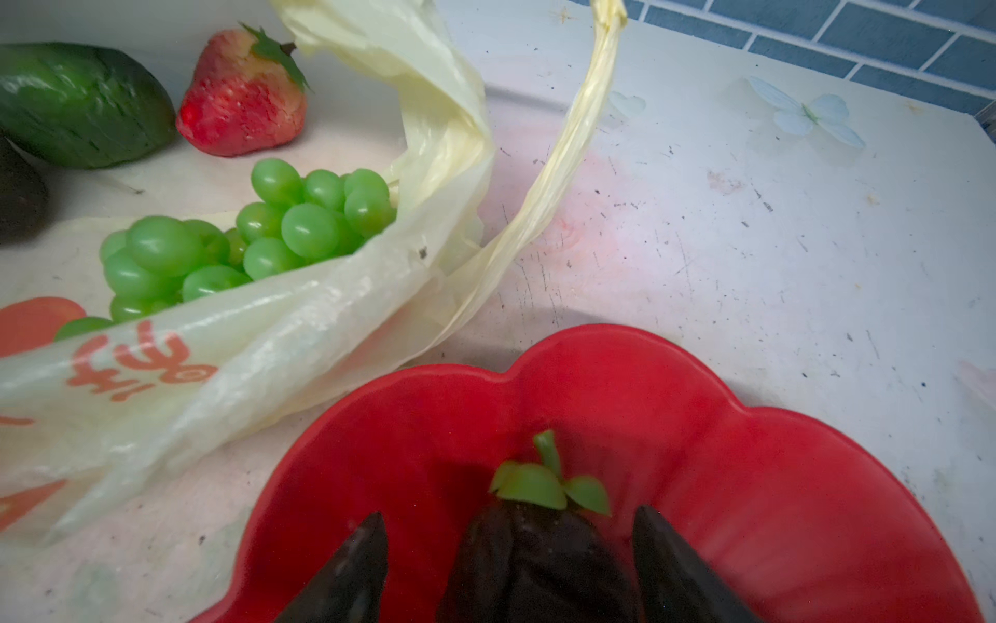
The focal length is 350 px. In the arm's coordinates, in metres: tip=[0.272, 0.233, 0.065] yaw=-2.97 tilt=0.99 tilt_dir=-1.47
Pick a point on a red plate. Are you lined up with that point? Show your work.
Red plate: pixel (755, 486)
Spot straight below the gripper: (499, 527)
Gap right in the picture: about 0.101 m
Gap up in the picture: about 0.013 m
Picture right, in the arm's axes = (cos(yaw), sin(yaw)) = (cos(-2.97), sin(-2.97)) = (-0.985, -0.171)
Picture up, in the arm's axes = (-sin(yaw), cos(yaw)) = (0.171, -0.985)
Move = gap right * picture right + gap up * picture up = 0.101 * (-0.985, -0.171) + 0.013 * (0.171, -0.985) = (-0.097, -0.030) m
New position = tip + move = (0.272, 0.233) + (-0.097, -0.030) = (0.175, 0.203) m
Distance to move = sqrt((-0.097)^2 + (-0.030)^2) = 0.102 m
Lined up (within 0.02 m)? 0.102 >= 0.02, so no
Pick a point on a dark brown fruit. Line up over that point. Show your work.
Dark brown fruit: pixel (533, 556)
Spot straight below the gripper: (499, 527)
Gap right in the picture: about 0.010 m
Gap up in the picture: about -0.007 m
Picture right, in the arm's axes = (cos(yaw), sin(yaw)) = (cos(-2.97), sin(-2.97)) = (-0.985, -0.171)
Picture up, in the arm's axes = (-sin(yaw), cos(yaw)) = (0.171, -0.985)
Move = gap right * picture right + gap up * picture up = 0.010 * (-0.985, -0.171) + (-0.007) * (0.171, -0.985) = (-0.011, 0.005) m
New position = tip + move = (0.272, 0.233) + (-0.011, 0.005) = (0.261, 0.238) m
Distance to move = sqrt((-0.011)^2 + 0.005^2) = 0.012 m
Lined up before moving (within 0.02 m)? 0.012 < 0.02, so yes
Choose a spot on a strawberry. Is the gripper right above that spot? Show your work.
Strawberry: pixel (243, 97)
Spot straight below the gripper: (499, 527)
Gap right in the picture: about -0.137 m
Gap up in the picture: about 0.191 m
Picture right, in the arm's axes = (cos(yaw), sin(yaw)) = (cos(-2.97), sin(-2.97)) = (-0.985, -0.171)
Picture up, in the arm's axes = (-sin(yaw), cos(yaw)) = (0.171, -0.985)
Move = gap right * picture right + gap up * picture up = -0.137 * (-0.985, -0.171) + 0.191 * (0.171, -0.985) = (0.168, -0.165) m
New position = tip + move = (0.272, 0.233) + (0.168, -0.165) = (0.440, 0.068) m
Distance to move = sqrt(0.168^2 + (-0.165)^2) = 0.235 m
Lined up (within 0.02 m)? 0.235 >= 0.02, so no
